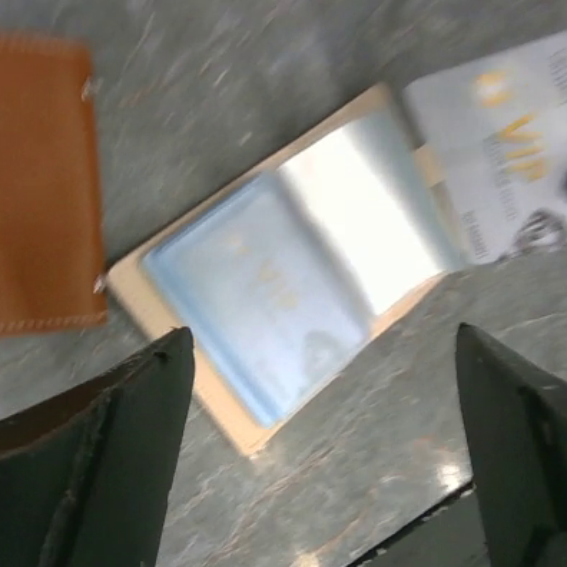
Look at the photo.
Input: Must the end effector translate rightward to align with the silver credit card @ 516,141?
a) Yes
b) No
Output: a
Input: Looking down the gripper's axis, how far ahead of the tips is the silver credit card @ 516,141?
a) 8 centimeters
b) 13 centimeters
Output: a
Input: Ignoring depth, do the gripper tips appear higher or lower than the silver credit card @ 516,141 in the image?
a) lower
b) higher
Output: a
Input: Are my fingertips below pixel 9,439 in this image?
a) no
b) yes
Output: a
